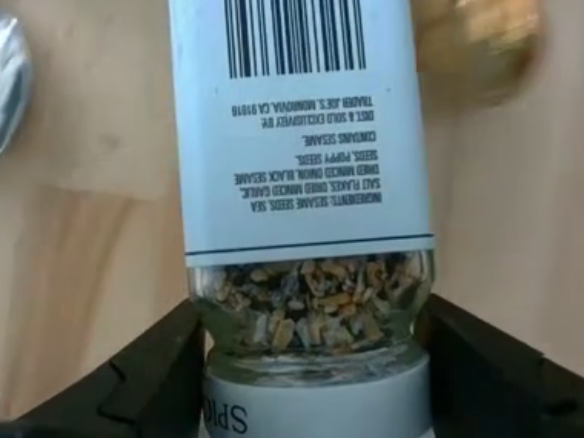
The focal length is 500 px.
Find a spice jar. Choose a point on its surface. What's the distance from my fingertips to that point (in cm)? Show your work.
Where the fingertips would meet: pixel (307, 317), depth ≈ 11.0 cm
Spice jar: pixel (309, 240), depth ≈ 7.9 cm
Forward = object depth - fingertip depth = 7.9 - 11.0 = -3.1 cm
Right of the fingertips ≈ -0.2 cm
Down from the fingertips ≈ -1.7 cm
Straight-line distance = √(forward² + right² + down²) = √((-3.1)² + (-0.2)² + (-1.7)²) = 3.5 cm
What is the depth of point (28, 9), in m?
0.145
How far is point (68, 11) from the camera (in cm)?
14.6
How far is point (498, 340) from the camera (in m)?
0.083
